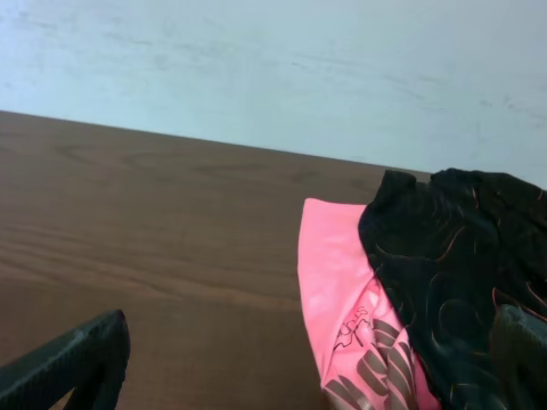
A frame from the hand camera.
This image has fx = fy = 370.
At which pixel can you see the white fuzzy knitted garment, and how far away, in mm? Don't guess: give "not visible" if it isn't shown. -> not visible
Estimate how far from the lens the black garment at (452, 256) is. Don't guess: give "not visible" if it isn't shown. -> 363 millimeters.
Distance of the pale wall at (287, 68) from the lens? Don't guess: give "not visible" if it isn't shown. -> 552 millimeters.
